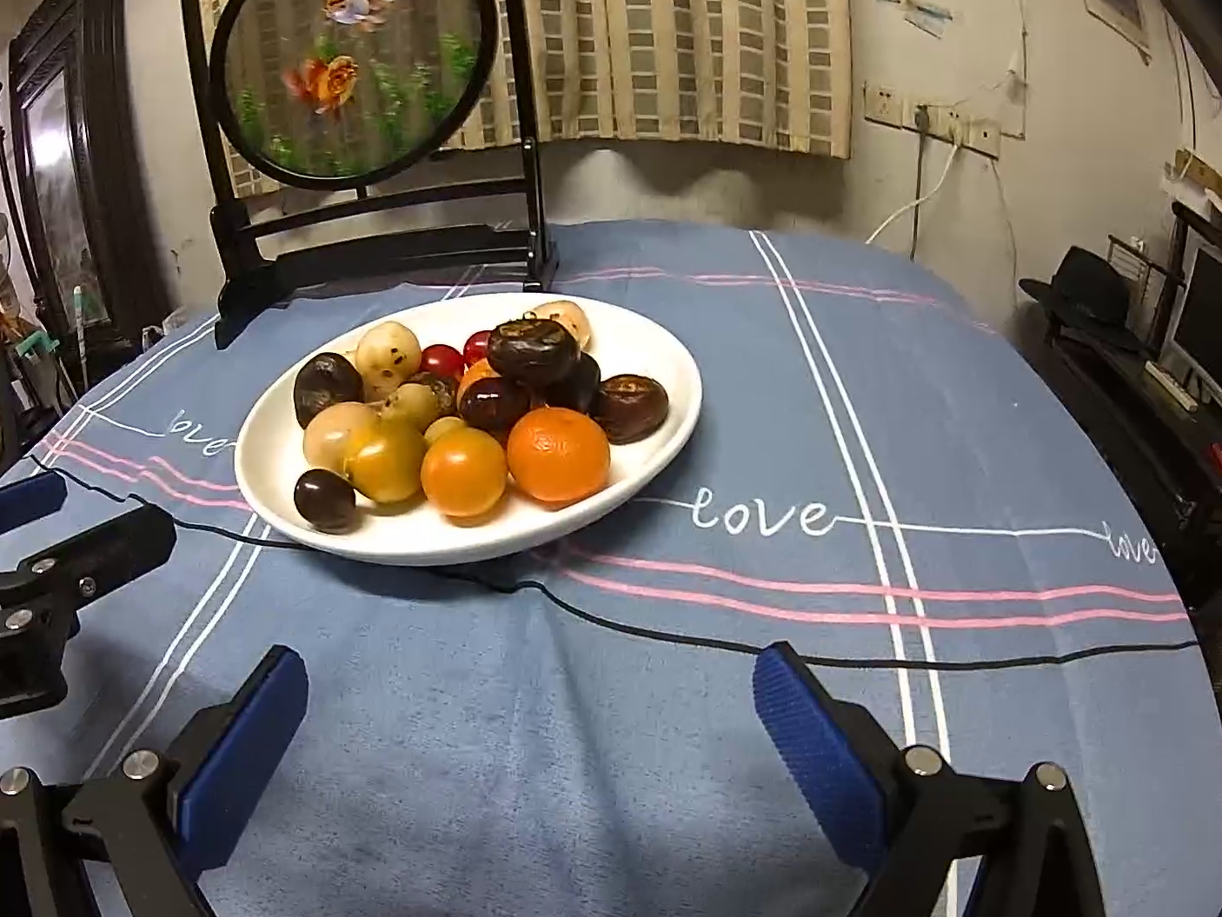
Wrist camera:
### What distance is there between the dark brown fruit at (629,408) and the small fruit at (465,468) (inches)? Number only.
3.5

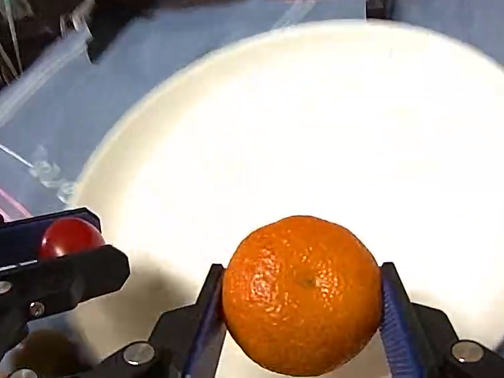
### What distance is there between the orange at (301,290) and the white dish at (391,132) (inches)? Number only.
5.9

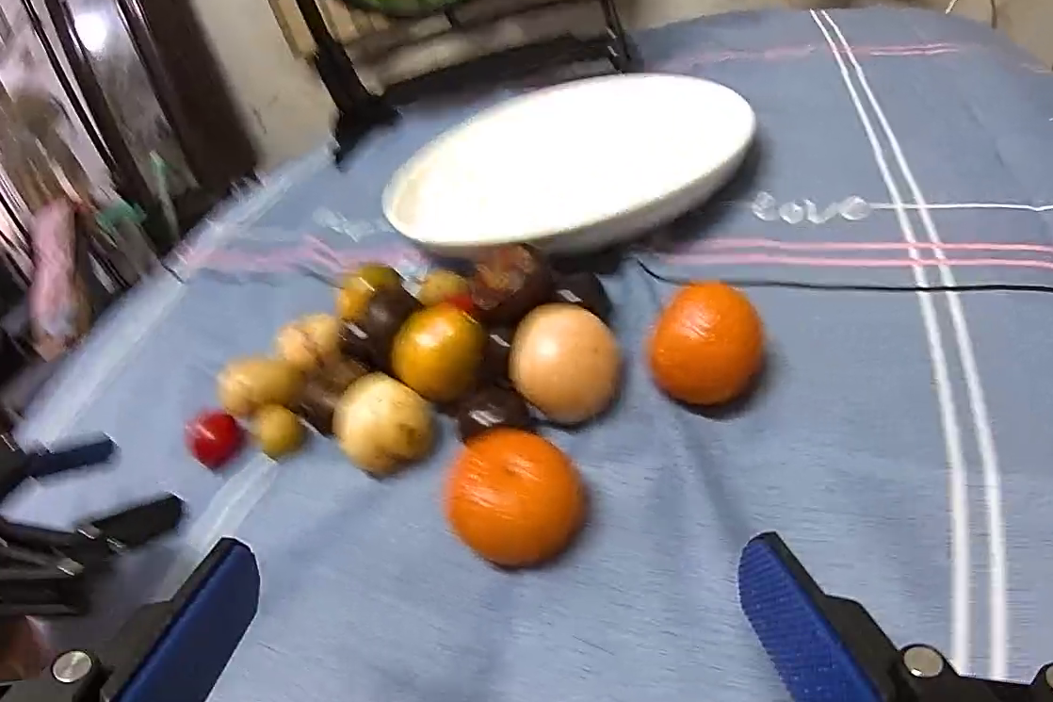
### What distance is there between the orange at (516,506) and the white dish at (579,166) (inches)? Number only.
11.7

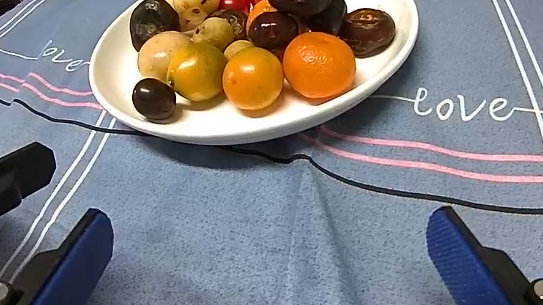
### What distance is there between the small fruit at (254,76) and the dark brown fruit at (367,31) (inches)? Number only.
3.5

